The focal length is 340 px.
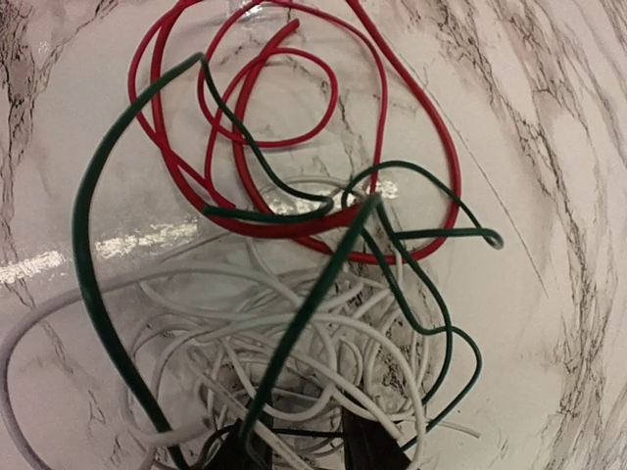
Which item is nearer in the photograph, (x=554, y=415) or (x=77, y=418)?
(x=77, y=418)

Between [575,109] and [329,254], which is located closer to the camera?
[329,254]

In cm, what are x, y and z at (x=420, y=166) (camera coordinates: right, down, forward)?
(4.1, -2.3, 11.5)

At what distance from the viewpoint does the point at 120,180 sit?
93 mm

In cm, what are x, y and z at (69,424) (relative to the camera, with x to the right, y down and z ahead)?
(-8.4, 6.9, 8.6)

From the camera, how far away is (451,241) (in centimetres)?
11.8

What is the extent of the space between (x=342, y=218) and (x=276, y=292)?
0.099ft

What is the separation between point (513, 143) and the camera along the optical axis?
126mm

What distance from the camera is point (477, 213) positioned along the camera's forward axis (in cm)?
12.1

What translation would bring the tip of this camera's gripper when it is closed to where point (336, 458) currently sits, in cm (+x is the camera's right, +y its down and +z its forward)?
(1.1, 3.4, 1.4)

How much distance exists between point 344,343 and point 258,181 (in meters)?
0.059

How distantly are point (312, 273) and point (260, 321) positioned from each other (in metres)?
0.022

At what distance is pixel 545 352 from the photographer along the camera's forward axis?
0.133 metres

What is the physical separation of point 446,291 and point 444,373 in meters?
0.034

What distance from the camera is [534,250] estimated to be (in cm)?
12.9

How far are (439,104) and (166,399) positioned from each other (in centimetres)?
14.5

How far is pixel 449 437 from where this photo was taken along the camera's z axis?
120 mm

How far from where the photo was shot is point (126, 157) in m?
0.093

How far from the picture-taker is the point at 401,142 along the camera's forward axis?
113 millimetres

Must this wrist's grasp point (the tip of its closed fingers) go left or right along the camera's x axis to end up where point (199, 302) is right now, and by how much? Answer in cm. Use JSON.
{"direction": "left", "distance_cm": 3.4}

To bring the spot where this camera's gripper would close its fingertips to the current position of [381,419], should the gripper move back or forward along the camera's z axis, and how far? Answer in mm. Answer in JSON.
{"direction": "back", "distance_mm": 21}

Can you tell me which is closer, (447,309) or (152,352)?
(152,352)

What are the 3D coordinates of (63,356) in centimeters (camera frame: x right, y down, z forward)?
(-8.1, 4.1, 8.7)

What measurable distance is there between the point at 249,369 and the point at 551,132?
172 millimetres

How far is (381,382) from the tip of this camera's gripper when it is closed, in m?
0.032
